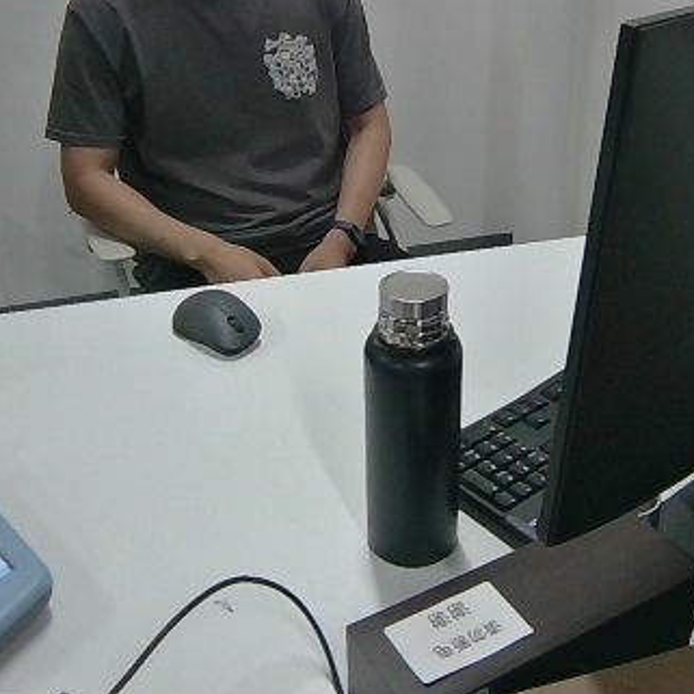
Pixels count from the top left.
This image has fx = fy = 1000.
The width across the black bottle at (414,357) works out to 6.6cm.
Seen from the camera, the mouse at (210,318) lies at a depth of 103.2cm.
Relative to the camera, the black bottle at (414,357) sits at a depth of 67.9cm.
